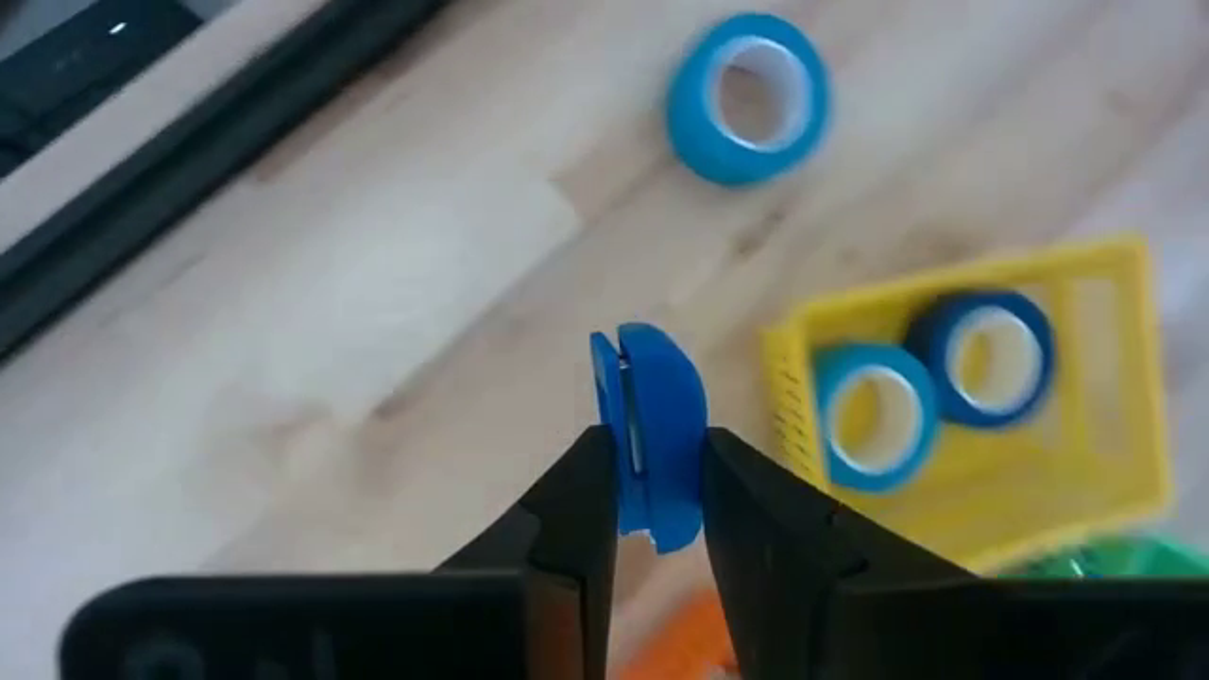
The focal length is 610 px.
- the roll seen at <752, 44> physical width (metres): 0.064
